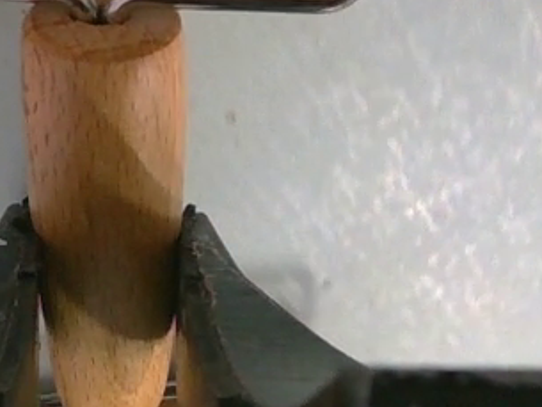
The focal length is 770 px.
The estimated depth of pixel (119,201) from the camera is 11 cm.
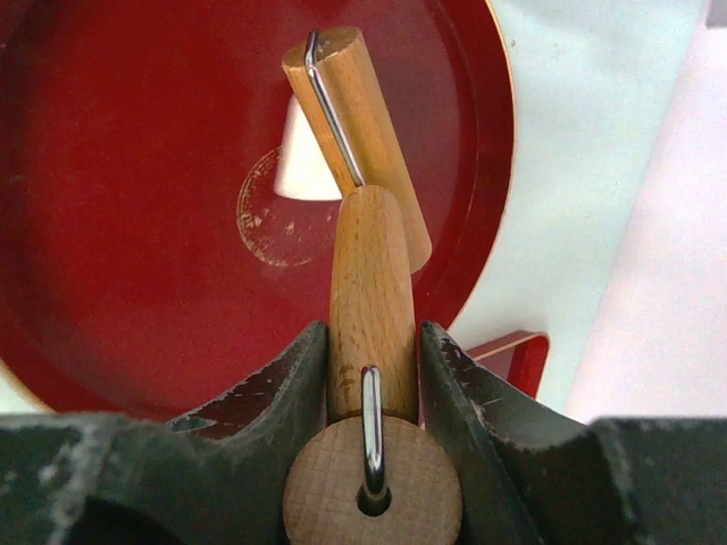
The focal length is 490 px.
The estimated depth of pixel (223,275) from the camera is 27 cm.
